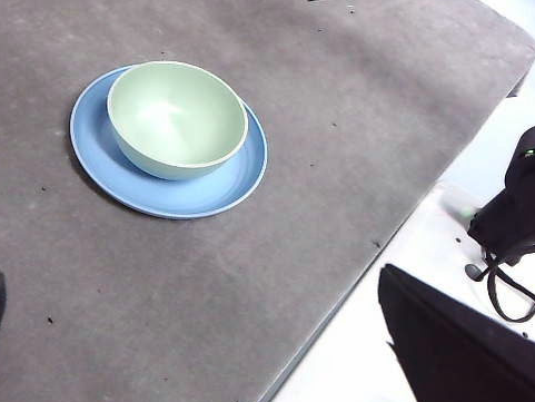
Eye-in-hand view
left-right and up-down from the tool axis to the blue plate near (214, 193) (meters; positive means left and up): -0.018, -0.131
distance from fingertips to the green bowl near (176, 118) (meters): 0.419
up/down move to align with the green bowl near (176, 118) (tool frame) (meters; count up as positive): -0.075
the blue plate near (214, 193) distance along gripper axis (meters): 0.343
